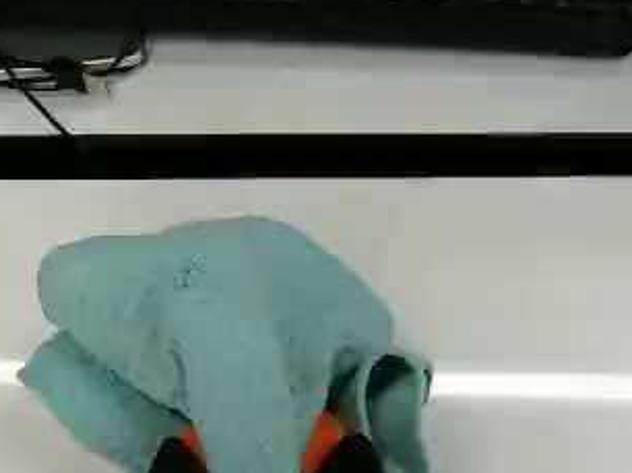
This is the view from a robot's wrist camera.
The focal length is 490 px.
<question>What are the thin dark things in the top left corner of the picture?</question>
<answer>They look like cables or wires.</answer>
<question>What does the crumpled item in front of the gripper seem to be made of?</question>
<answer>Soft fabric</answer>
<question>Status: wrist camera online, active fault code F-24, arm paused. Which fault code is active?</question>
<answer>The active fault code is F-24.</answer>
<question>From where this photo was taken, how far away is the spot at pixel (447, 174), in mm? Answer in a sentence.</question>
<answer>In this image, the depth of the spot at pixel (447, 174) is roughly 300 millimetres.</answer>
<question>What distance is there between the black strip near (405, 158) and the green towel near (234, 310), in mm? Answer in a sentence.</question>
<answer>The black strip near (405, 158) and the green towel near (234, 310) are 198 millimetres apart.</answer>
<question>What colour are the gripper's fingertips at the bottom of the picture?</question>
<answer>The visible parts of the fingertips are orange and black.</answer>
